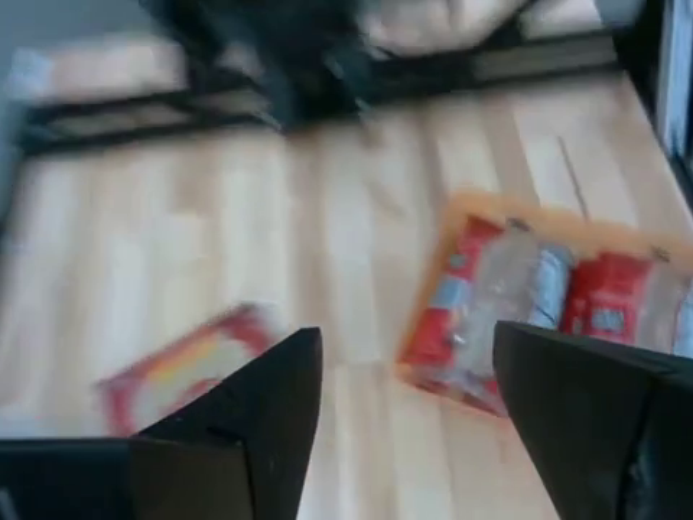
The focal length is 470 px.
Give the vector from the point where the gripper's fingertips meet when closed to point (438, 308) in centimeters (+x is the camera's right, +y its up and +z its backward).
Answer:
(6.2, -2.0, -27.7)

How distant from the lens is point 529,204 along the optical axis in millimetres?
452

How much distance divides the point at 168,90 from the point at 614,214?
0.509m

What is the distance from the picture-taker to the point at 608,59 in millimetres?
495

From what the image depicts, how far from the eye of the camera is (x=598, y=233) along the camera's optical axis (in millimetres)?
425

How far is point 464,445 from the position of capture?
0.383 meters

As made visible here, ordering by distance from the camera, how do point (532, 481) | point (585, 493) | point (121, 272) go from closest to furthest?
1. point (585, 493)
2. point (532, 481)
3. point (121, 272)

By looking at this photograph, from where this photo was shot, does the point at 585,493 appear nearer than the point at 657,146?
Yes

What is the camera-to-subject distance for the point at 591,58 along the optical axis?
49.7 cm

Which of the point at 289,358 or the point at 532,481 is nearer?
the point at 289,358

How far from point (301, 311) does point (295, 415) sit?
380 mm

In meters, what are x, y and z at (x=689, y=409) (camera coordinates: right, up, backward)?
(0.042, -0.018, -0.055)

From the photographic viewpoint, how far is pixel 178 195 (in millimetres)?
537

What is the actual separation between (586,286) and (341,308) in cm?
22.1

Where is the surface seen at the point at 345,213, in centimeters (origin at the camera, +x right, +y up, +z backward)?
(0.0, 4.9, -49.3)

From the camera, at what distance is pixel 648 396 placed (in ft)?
0.197

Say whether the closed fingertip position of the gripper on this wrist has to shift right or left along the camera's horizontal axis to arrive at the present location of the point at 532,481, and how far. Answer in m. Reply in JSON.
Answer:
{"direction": "right", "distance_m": 0.134}

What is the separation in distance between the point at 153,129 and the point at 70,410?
32.0 centimetres

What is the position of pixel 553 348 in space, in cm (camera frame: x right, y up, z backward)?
(3.6, -1.5, -7.9)

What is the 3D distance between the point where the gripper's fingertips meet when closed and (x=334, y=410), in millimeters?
325

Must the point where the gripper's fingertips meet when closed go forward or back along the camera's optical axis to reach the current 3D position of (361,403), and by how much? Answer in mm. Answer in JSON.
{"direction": "forward", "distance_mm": 304}

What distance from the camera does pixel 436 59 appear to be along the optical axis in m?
0.520

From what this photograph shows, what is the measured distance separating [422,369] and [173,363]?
0.244 m

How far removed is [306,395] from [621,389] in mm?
55

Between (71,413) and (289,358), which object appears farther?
(71,413)

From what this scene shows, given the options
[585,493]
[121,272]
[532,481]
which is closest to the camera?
[585,493]

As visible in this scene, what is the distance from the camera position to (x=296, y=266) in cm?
48.6
